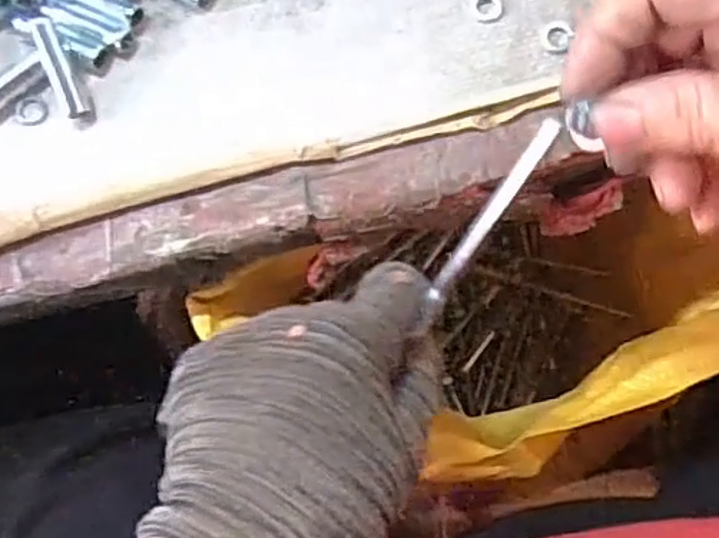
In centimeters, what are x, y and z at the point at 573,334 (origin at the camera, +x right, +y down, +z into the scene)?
(18.0, 5.4, 68.3)

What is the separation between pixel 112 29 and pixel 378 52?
11.8cm

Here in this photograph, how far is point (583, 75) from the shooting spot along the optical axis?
24.0cm

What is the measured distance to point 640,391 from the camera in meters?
0.37

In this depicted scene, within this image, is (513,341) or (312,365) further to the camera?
(513,341)

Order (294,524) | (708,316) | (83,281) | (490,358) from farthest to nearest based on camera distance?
1. (490,358)
2. (708,316)
3. (83,281)
4. (294,524)

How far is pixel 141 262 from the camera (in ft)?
1.10

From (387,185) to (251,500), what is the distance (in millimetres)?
142

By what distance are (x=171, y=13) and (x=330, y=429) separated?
20.6 centimetres

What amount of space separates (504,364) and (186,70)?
15.69 inches

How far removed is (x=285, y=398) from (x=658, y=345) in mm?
203

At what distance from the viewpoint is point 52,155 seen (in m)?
0.35

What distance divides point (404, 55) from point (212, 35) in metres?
0.09

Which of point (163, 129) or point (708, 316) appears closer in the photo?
point (163, 129)

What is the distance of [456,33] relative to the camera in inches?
13.59

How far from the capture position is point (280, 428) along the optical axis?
10.36 inches

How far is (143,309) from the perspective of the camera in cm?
43.7

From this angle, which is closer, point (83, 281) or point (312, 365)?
point (312, 365)

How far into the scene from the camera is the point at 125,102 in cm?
35.3

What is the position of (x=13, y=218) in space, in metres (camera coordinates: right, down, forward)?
(-0.142, -0.021, 0.334)

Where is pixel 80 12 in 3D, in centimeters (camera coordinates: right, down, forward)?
(-12.3, -11.4, 35.2)

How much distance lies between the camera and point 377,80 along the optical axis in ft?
1.13

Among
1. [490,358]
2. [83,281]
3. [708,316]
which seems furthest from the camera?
[490,358]
